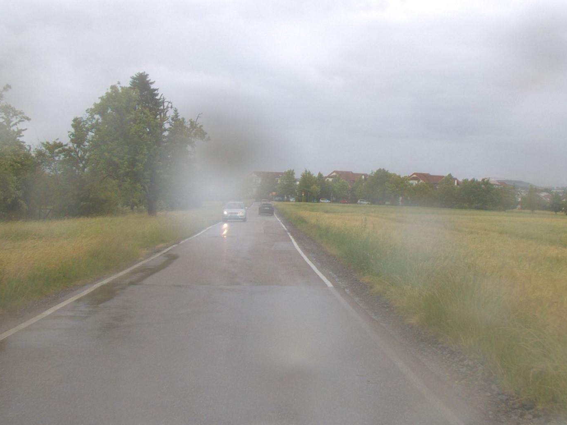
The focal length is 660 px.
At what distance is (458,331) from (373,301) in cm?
359

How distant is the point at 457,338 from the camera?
24.3ft

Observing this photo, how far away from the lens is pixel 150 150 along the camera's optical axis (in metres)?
44.6

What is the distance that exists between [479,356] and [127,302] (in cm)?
579

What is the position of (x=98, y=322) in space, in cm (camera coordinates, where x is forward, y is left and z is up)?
(889, 245, -140)

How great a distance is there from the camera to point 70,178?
182ft

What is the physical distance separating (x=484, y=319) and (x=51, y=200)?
49460 mm

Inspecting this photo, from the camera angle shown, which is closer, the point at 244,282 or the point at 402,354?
the point at 402,354

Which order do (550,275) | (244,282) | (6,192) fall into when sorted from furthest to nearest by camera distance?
(6,192) > (244,282) > (550,275)

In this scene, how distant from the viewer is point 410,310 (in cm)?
931

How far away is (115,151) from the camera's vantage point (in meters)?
43.6

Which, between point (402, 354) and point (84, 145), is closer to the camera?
point (402, 354)

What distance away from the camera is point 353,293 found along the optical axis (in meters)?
11.8

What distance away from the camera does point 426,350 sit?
7.52m

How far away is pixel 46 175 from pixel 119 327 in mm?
46172

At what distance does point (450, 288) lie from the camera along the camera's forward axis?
26.9 feet

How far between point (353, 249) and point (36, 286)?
26.5 ft

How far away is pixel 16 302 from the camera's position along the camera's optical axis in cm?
979

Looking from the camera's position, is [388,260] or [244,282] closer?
[388,260]

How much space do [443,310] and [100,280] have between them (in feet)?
25.7

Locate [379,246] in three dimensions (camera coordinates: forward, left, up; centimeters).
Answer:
(1495, -218, -74)

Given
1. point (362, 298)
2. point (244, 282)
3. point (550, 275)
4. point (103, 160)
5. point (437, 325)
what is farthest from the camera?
point (103, 160)

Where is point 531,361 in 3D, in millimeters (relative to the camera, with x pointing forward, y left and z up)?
(5803, -2183, -1247)
